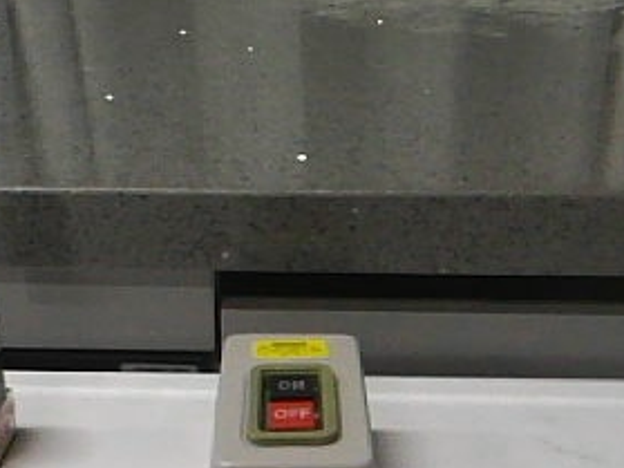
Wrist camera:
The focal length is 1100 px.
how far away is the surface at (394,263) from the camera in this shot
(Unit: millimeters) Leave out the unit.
501
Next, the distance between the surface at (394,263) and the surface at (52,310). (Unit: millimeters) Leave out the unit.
166
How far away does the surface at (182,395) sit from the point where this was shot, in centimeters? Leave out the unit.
51.1
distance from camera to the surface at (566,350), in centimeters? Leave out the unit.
53.3
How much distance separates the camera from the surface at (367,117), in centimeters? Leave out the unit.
60.8
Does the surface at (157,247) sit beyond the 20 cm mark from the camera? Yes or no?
Yes.
